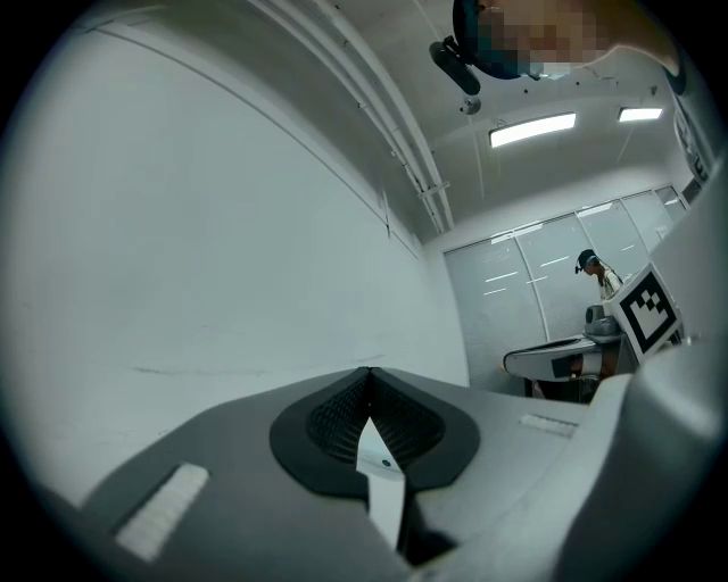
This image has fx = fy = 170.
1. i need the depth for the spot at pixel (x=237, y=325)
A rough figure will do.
37 cm.
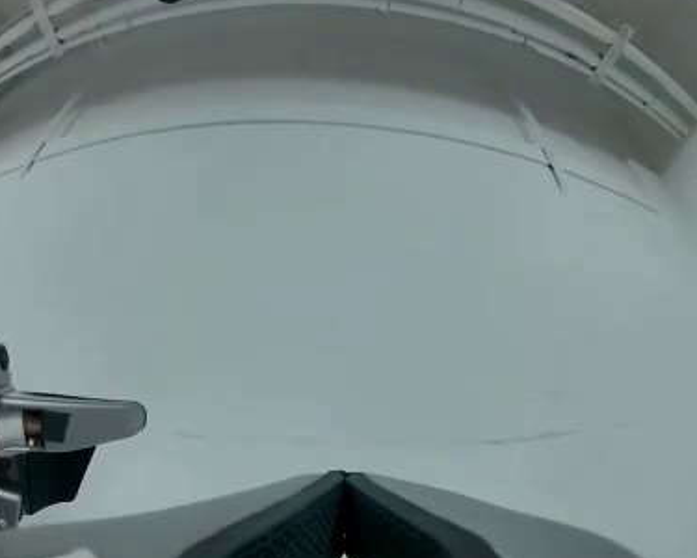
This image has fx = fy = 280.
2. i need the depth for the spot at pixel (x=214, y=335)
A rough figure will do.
61 cm.
